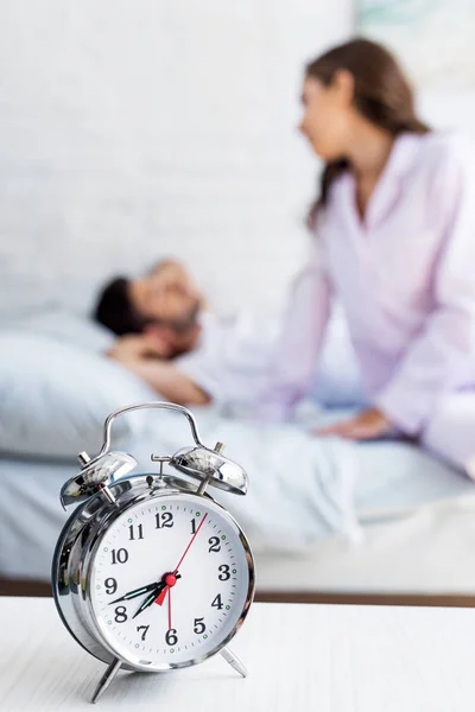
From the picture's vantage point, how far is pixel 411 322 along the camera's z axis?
1714mm

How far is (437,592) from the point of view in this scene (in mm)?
1650

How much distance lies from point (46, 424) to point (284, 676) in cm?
103

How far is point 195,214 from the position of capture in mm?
1843

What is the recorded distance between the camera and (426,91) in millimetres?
1776

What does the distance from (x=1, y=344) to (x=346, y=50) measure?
0.89 meters

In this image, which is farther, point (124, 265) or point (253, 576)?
point (124, 265)

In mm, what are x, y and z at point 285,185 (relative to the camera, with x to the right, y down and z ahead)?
(99, -351, 1829)

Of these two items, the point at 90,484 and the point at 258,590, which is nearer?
the point at 90,484

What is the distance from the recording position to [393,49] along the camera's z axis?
1.77 metres

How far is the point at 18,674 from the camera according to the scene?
64 centimetres

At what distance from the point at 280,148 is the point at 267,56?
0.19 m

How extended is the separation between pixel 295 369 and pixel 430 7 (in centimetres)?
77

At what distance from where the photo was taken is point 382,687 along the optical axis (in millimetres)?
621

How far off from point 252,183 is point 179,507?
1.29 meters

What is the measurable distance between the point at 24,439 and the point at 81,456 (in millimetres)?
1022

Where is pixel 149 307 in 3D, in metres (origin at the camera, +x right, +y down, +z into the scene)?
(-0.18, -0.10, 1.83)

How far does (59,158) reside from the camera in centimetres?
183

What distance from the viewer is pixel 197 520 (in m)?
0.65

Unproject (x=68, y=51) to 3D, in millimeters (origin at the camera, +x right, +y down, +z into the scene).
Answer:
(-346, -622, 1813)

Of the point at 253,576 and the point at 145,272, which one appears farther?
the point at 145,272
